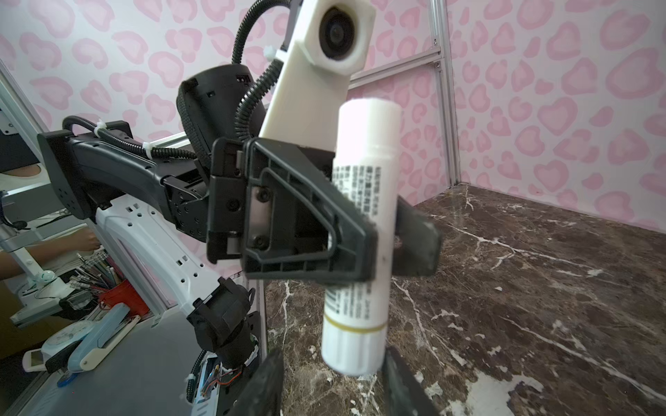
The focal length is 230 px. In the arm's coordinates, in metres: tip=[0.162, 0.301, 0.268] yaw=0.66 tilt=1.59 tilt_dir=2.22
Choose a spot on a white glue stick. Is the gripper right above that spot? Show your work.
White glue stick: pixel (366, 166)
Where the gripper would land: (328, 342)
Gap right in the image: about 0.031 m
Gap up in the image: about 0.012 m
Image right, in the arm's axes = (cos(yaw), sin(yaw)) = (cos(0.66), sin(0.66)) = (0.790, 0.613)
Image up, in the arm's axes = (-sin(yaw), cos(yaw)) = (-0.613, 0.790)
Move = gap right * image right + gap up * image up = 0.031 * (0.790, 0.613) + 0.012 * (-0.613, 0.790) = (0.017, 0.028) m
Target = tip + move = (0.162, 0.301) + (0.017, 0.028) = (0.179, 0.329) m
Length of the move = sqrt(0.017^2 + 0.028^2) = 0.033 m
Lined up (within 0.02 m)? 0.033 >= 0.02, so no
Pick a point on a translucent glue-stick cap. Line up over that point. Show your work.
Translucent glue-stick cap: pixel (368, 120)
Where the gripper would land: (328, 342)
Gap right in the image: about 0.037 m
Gap up in the image: about 0.020 m
Image right, in the arm's axes = (cos(yaw), sin(yaw)) = (cos(0.66), sin(0.66)) = (0.790, 0.613)
Image up, in the arm's axes = (-sin(yaw), cos(yaw)) = (-0.613, 0.790)
Move = gap right * image right + gap up * image up = 0.037 * (0.790, 0.613) + 0.020 * (-0.613, 0.790) = (0.017, 0.038) m
Target = tip + move = (0.162, 0.301) + (0.017, 0.038) = (0.179, 0.339) m
Length of the move = sqrt(0.017^2 + 0.038^2) = 0.042 m
Lined up already (within 0.02 m)? 0.042 >= 0.02, so no
